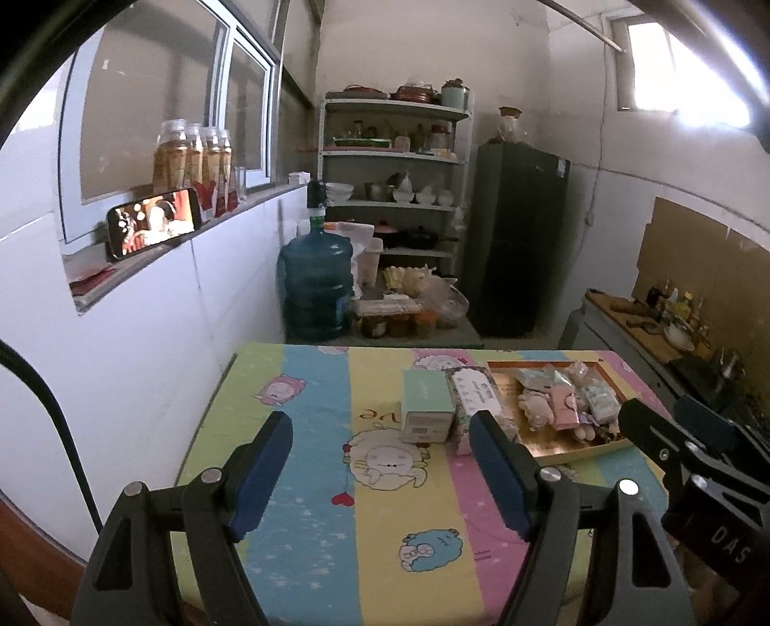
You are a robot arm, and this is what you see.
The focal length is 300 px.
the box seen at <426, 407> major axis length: 107 mm
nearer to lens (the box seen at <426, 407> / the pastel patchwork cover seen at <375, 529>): the pastel patchwork cover
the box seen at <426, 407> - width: 70 mm
